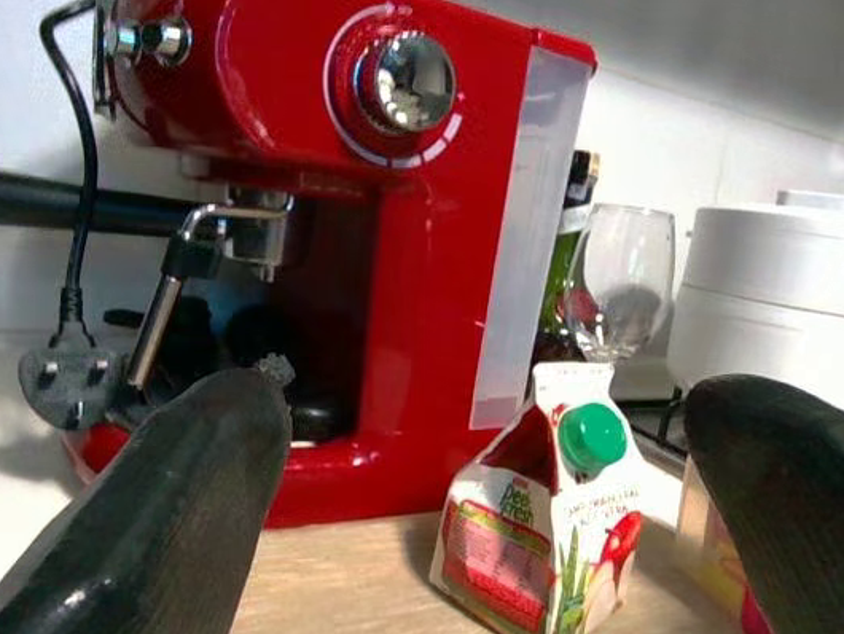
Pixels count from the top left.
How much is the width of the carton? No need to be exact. Close to 8 centimetres.
